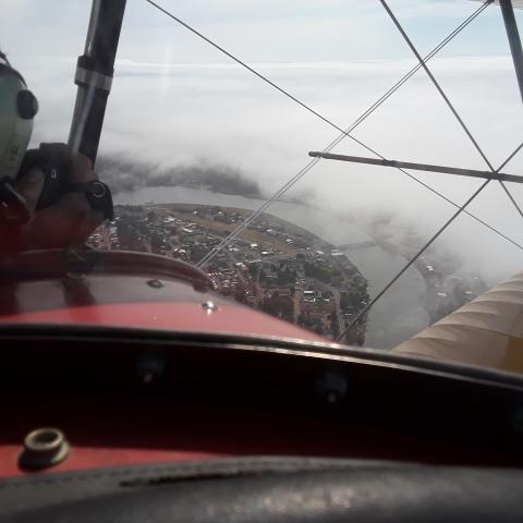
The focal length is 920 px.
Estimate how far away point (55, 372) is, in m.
0.567
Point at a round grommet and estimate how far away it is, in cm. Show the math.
Position in the image: (44, 449)
Endpoints: (19, 462), (64, 437)
Size in pixels = sqrt((64 - 19)**2 + (462 - 437)**2) = 51 px
Real size ~ 3.0 cm
Distance = focal length * real size / size in pixels = 920 * 3.0 / 51 = 54.1 cm
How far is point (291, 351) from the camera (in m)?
0.563
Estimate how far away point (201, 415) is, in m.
0.563
